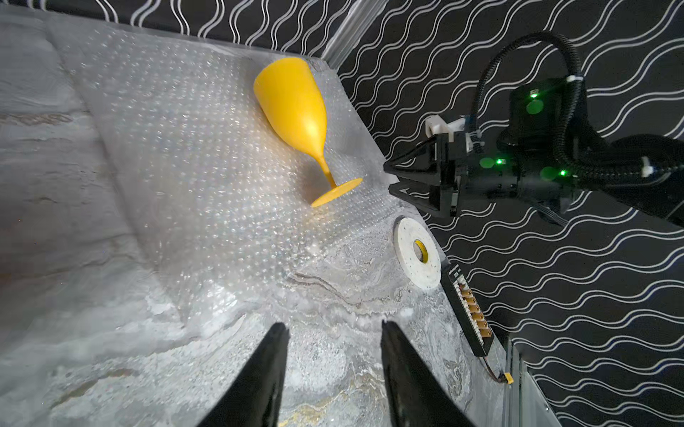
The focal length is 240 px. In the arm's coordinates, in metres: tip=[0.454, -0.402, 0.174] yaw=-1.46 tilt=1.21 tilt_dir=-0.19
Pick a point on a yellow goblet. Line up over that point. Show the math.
Yellow goblet: pixel (296, 110)
Spot straight below the gripper: (219, 367)
Error right in the image ≈ 0.004 m
Error up in the image ≈ 0.258 m
Image right, in the arm's axes = (cos(yaw), sin(yaw)) = (cos(-1.46), sin(-1.46)) = (0.111, -0.994)
Image up, in the arm's axes = (-sin(yaw), cos(yaw)) = (0.994, 0.111)
Move = error right · image right + error up · image up = 0.004 · (0.111, -0.994) + 0.258 · (0.994, 0.111) = (0.257, 0.025) m
Target = tip + move = (0.454, -0.402) + (0.257, 0.025) = (0.711, -0.377) m
Length of the move = √(0.257² + 0.025²) = 0.258 m
Already lined up (within 0.02 m)? 0.258 ≥ 0.02, so no
